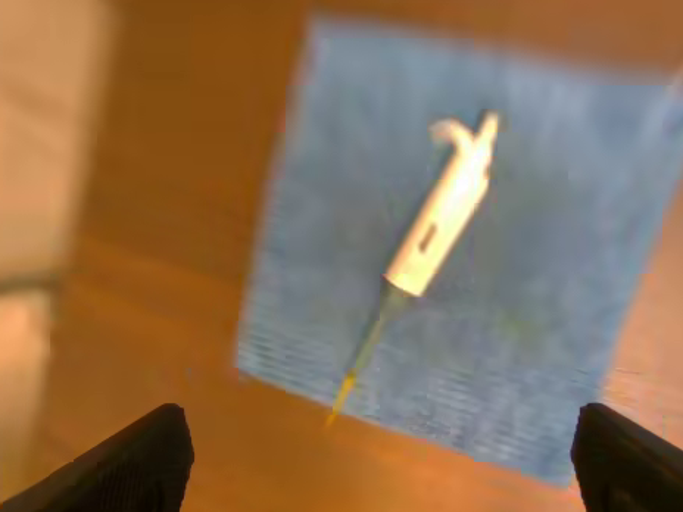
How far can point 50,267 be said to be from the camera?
0.400 metres

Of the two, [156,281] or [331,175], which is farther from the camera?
[156,281]

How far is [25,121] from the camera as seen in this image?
370mm

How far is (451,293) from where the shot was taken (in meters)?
0.315

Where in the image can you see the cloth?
(555,286)

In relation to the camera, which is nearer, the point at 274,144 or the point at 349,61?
the point at 349,61

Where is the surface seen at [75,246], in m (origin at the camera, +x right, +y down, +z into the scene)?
(-0.209, -0.008, 0.389)

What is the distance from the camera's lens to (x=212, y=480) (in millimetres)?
400

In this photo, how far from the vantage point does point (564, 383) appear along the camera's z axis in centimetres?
30.6

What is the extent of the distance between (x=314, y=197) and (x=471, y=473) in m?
0.226

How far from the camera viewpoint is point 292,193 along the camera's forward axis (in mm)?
331

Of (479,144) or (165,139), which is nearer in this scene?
(479,144)

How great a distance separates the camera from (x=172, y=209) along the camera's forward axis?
1.176ft

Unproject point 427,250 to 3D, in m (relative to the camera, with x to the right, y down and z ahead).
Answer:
(0.054, -0.003, 0.298)

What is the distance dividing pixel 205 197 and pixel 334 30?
14.5cm

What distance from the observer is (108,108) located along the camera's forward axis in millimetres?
356

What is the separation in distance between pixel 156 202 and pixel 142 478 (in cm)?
30.5

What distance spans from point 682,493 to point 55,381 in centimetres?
47.1
